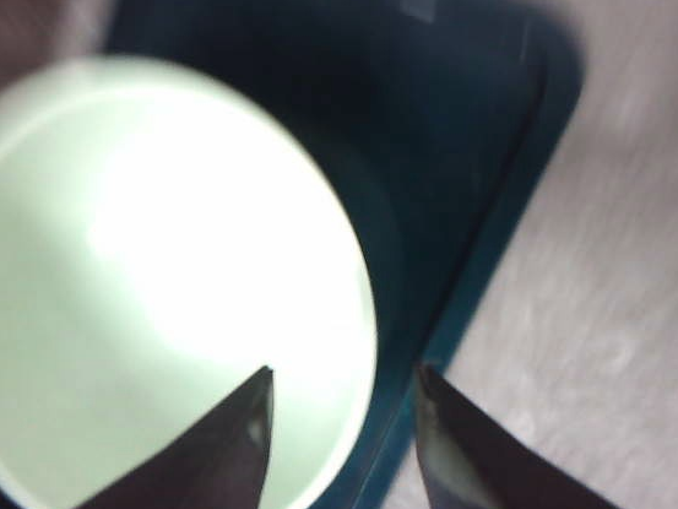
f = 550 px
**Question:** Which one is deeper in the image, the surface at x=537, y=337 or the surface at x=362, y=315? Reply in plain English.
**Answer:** Of the pair the surface at x=362, y=315 and the surface at x=537, y=337, the one farther out is the surface at x=537, y=337.

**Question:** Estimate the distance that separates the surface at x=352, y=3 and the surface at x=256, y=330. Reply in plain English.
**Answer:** Measured in 3D, the distance from the surface at x=352, y=3 to the surface at x=256, y=330 is 11.8 centimetres.

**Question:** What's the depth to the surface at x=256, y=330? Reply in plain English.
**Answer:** The z-distance from the camera to the surface at x=256, y=330 is 20.2 centimetres.

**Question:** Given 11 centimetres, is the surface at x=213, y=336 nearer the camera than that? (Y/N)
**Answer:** N

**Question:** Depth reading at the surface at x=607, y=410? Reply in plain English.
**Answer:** The surface at x=607, y=410 appears at a camera distance of 19.3 centimetres.

